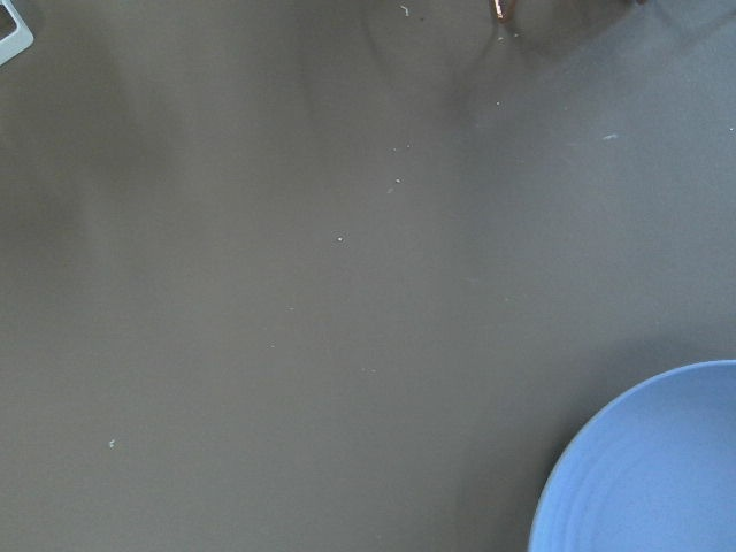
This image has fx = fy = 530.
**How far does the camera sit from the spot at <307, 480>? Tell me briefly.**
Measured from the camera, the spot at <307, 480> is 300 millimetres away.

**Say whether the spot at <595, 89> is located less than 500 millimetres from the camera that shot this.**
yes

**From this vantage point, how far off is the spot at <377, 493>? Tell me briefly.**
The estimated depth of the spot at <377, 493> from the camera is 300 millimetres.

